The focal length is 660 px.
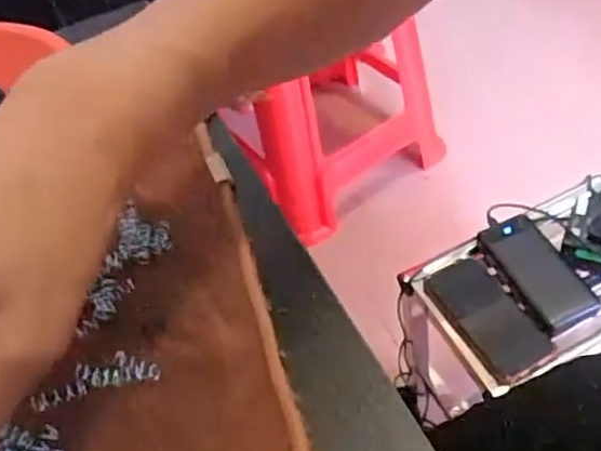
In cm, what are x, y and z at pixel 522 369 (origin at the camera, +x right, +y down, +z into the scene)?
(23.6, 15.3, 68.1)

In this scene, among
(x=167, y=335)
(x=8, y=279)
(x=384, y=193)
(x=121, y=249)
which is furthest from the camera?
(x=384, y=193)

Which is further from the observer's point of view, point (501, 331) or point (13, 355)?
point (501, 331)

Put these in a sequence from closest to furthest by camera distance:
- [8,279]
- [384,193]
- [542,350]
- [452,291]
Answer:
[8,279], [542,350], [452,291], [384,193]

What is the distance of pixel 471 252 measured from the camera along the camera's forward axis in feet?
2.646

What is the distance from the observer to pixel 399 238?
1334mm

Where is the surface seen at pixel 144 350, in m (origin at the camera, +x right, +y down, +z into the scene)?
(-0.060, 0.048, 0.262)

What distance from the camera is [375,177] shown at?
1.278 metres

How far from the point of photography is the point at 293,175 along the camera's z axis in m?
1.211

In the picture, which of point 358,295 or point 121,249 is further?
point 358,295

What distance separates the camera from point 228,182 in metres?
0.319

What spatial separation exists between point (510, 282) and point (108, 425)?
598 millimetres

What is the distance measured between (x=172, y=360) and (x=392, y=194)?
42.67 inches

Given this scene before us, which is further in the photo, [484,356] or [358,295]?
[358,295]

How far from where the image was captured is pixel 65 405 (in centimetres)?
25.4

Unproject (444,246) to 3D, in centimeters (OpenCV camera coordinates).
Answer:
(30.8, 4.4, 137.3)

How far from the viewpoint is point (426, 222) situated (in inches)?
53.15

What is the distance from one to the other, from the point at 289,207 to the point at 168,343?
96.8 cm

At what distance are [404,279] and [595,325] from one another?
0.225 meters

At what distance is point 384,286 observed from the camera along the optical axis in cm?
133.1

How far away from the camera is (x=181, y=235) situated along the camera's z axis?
0.303 meters

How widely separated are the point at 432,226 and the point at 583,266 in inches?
23.88

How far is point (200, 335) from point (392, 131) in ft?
3.392
